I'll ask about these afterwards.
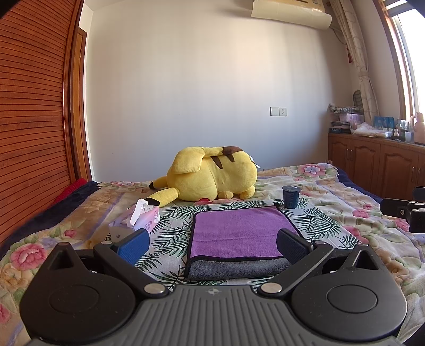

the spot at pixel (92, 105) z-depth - 1.61 m.
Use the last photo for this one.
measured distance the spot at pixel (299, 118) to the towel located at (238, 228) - 1.65 m.
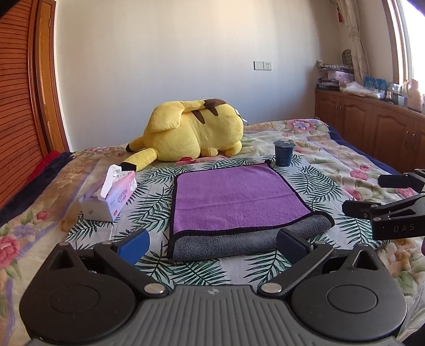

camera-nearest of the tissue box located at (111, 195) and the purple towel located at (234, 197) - The tissue box.
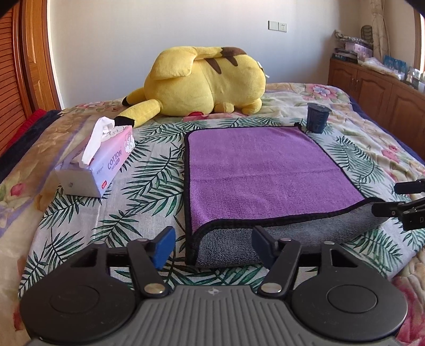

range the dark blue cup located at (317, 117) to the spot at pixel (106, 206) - 0.49 m.
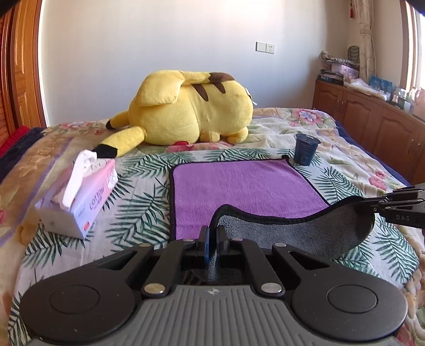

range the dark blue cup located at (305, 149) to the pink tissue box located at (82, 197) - 0.47 m.
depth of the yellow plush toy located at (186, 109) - 0.52 m.
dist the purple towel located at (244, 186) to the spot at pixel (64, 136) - 0.64 m.
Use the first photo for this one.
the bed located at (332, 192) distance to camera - 0.80 m.
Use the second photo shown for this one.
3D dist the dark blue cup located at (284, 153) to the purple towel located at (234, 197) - 0.24 m.
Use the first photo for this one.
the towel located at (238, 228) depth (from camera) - 0.53 m.
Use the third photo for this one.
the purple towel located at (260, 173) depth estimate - 0.31 m.
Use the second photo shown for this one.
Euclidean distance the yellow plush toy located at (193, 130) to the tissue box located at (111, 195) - 0.41 m.
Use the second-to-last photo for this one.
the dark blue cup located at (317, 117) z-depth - 0.42 m.
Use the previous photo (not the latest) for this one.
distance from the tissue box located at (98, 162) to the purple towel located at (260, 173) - 0.25 m.
